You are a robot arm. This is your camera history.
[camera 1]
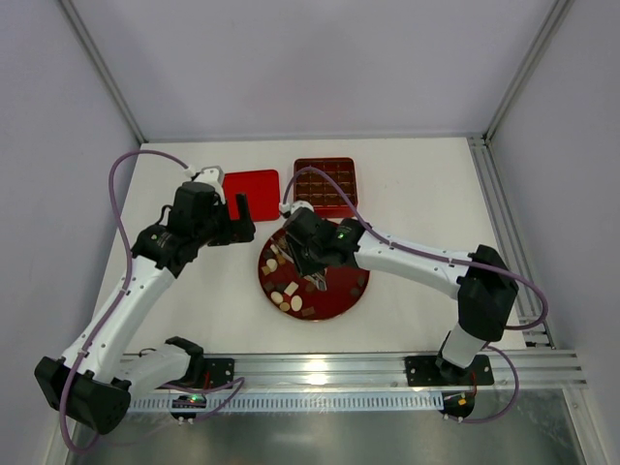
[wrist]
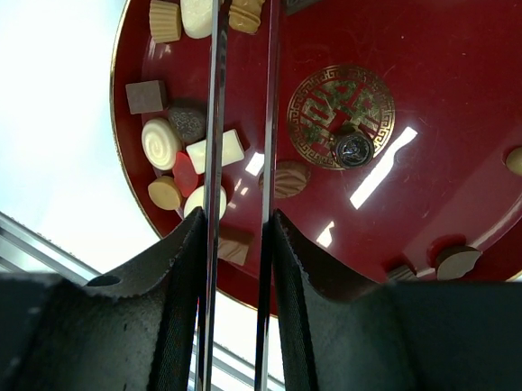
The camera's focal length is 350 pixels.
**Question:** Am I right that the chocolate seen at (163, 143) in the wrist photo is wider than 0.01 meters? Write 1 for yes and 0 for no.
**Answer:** 1

